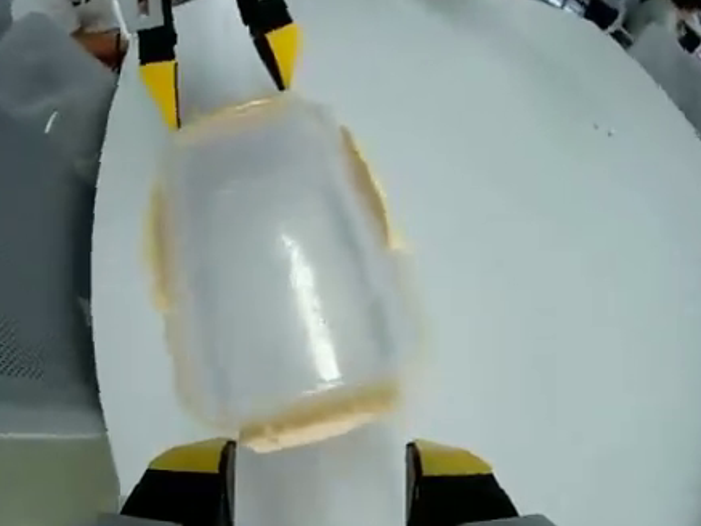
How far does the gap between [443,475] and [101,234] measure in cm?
28.4

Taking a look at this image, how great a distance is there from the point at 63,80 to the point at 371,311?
0.425 metres

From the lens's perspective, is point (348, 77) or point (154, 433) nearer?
point (154, 433)

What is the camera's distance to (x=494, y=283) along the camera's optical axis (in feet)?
0.750

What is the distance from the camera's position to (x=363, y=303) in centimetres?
21.4

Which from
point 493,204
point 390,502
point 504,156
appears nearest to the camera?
point 390,502

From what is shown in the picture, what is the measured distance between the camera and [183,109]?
0.285 m

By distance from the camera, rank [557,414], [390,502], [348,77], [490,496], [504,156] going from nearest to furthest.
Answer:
[490,496] < [390,502] < [557,414] < [504,156] < [348,77]

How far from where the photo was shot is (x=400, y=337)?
20.7 cm

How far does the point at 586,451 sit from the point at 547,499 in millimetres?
48

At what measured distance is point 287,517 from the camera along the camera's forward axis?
0.510 ft

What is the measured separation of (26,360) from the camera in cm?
14.3

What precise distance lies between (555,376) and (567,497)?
9.4 centimetres

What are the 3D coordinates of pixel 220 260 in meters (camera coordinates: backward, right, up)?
(-0.218, -0.087, 0.003)

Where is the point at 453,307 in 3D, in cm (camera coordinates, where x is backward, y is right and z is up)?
(-21.8, 6.9, -2.8)

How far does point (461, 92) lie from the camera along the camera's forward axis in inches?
12.72

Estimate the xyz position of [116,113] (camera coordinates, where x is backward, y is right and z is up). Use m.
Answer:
(-0.288, -0.253, 0.177)

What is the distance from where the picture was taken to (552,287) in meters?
0.232

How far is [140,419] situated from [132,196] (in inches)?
7.09

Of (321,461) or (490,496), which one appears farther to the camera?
(321,461)

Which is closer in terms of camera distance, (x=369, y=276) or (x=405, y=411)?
(x=405, y=411)

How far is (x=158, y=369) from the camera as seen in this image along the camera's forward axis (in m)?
0.186

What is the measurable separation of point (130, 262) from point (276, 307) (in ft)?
0.397
